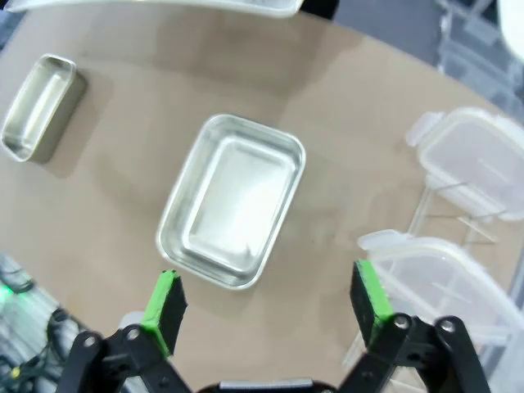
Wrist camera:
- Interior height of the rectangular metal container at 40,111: 54 millimeters
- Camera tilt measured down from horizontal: 81 deg
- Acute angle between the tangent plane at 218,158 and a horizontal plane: 1 deg
